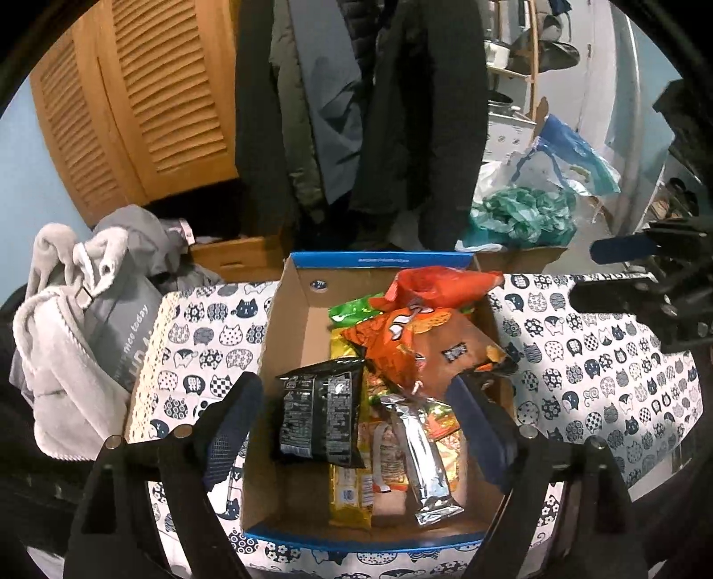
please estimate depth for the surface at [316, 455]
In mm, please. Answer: About 213 mm
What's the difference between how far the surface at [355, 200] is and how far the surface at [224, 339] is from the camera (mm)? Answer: About 217 mm
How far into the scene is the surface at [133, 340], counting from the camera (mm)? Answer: About 361 mm
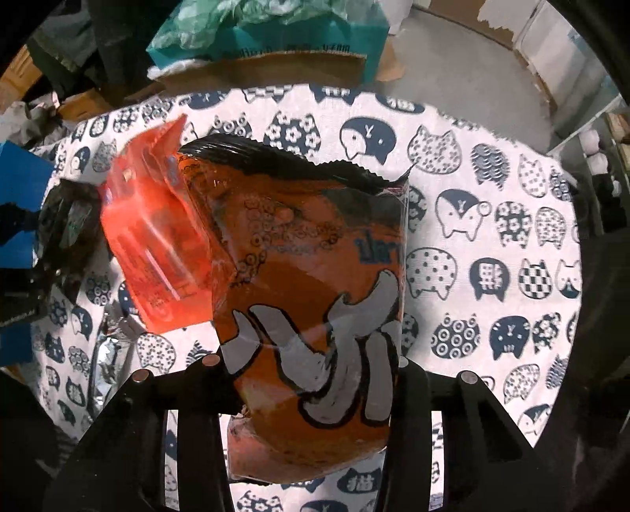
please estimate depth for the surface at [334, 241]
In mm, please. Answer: About 72 mm
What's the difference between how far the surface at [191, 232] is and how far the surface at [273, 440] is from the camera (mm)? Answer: About 67 mm
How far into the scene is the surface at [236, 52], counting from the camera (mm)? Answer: About 242 mm
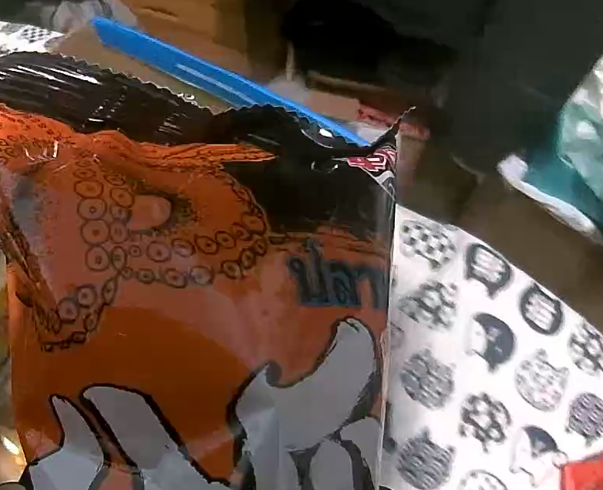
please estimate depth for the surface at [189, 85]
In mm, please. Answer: About 278 mm
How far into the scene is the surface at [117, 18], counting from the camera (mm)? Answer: About 805 mm
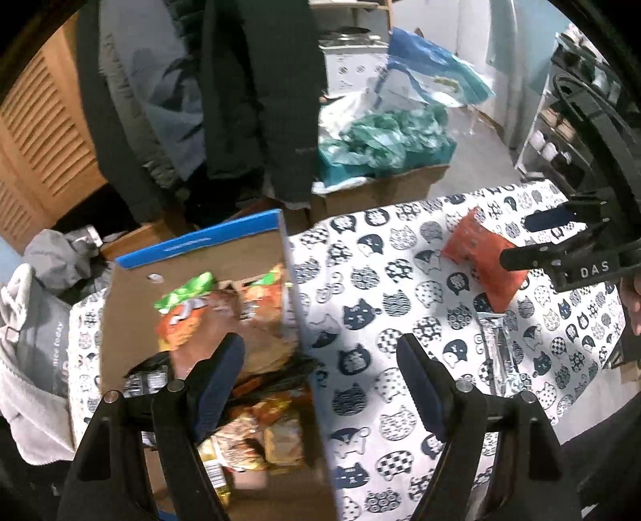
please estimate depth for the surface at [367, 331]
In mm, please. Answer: About 266 mm
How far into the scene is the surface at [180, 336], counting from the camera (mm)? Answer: About 147 mm
